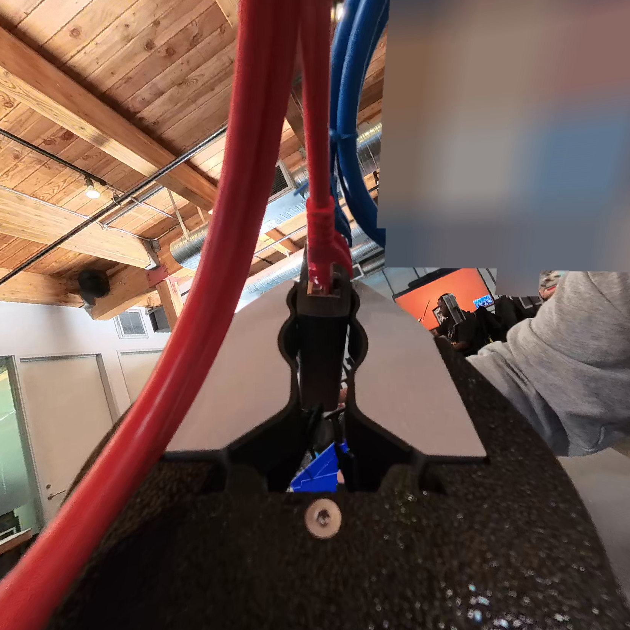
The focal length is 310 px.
Prompt: I'm checking: the spot at pixel (66, 383) further than 7 meters from the camera? Reply YES or NO.
Response: NO

Prompt: distance from camera to the spot at pixel (375, 42)?
Response: 0.08 meters

Prompt: I'd like the distance from the camera to the spot at pixel (347, 365).
Response: 0.14 meters

Prompt: Tell me the distance between the camera and the spot at pixel (292, 117).
Response: 2.60 meters

Prompt: how far away is the spot at pixel (62, 93) from the camera in this shot
Response: 1.91 meters

Prompt: Estimate how far from the lens the spot at pixel (72, 225) is.
Response: 3.09 meters

Prompt: Depth estimate for the spot at pixel (334, 244), please.
Response: 0.09 meters

